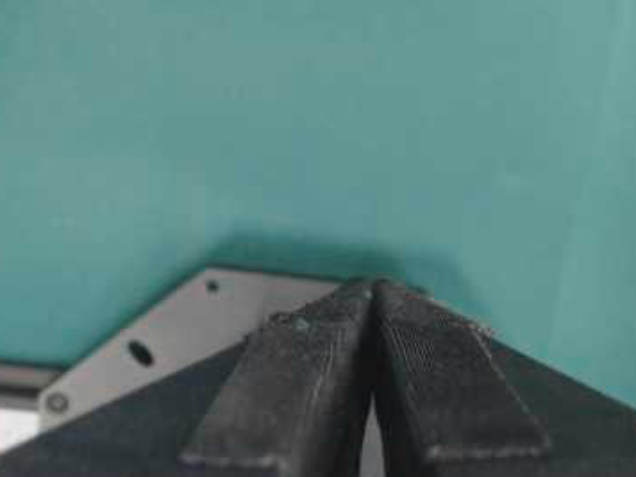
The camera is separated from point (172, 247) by 18.0 inches.
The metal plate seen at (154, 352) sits 17.8 inches from the camera.
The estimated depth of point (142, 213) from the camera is 17.9 inches.
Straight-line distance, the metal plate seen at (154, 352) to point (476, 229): 5.4 inches.
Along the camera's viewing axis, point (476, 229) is 17.8 inches out.
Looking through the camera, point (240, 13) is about 17.0 inches away.
